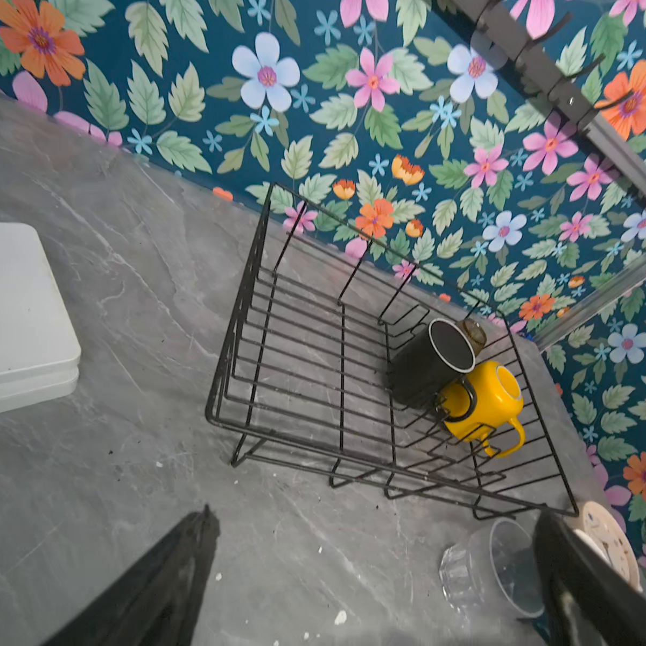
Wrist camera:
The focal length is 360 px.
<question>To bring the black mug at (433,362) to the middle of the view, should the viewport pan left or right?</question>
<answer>Right.</answer>
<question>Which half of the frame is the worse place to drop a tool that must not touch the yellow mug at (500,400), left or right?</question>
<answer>Right.</answer>
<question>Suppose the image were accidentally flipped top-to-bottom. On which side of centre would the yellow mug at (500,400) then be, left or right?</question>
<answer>Right.</answer>
